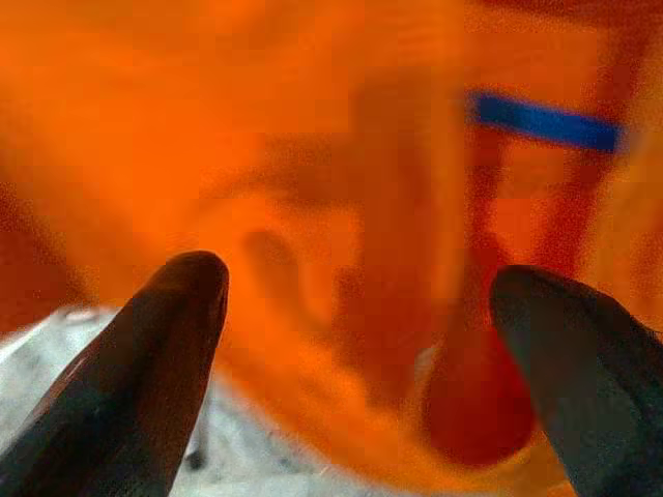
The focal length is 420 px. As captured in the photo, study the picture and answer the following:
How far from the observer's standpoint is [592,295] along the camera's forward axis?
77mm

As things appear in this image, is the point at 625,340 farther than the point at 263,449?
No

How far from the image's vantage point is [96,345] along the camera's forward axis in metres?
0.06

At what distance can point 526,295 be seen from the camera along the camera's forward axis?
88 millimetres

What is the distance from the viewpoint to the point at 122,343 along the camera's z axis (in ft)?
0.21

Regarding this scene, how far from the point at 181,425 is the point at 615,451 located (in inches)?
2.72

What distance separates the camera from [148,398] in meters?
0.06

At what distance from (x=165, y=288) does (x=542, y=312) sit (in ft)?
0.23

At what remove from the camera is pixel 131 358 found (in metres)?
0.06

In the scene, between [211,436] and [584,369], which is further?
[211,436]

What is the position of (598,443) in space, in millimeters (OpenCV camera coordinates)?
(42, 31, 67)

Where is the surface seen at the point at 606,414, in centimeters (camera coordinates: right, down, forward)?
(4.1, 2.5, 6.4)

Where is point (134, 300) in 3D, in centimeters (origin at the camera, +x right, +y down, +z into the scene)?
(-3.7, 0.9, 7.7)

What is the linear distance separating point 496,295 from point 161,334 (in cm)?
7.5

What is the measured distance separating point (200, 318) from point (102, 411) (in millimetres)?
28

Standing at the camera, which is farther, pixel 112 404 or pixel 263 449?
pixel 263 449

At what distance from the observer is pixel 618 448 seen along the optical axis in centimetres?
6.2

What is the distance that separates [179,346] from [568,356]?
6.7cm

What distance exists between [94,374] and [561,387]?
0.252ft

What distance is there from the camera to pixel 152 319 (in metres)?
0.07

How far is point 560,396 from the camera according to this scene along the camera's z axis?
0.252 ft
